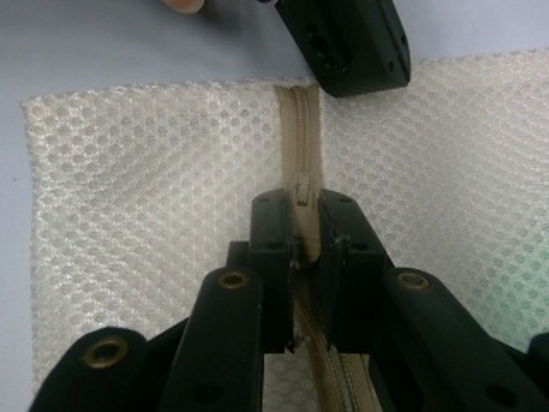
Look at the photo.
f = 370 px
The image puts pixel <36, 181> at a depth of 11.7 cm.
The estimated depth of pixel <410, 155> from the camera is 12.7 cm.
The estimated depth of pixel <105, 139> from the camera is 11.5 cm.
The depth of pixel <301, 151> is 11.2 cm.
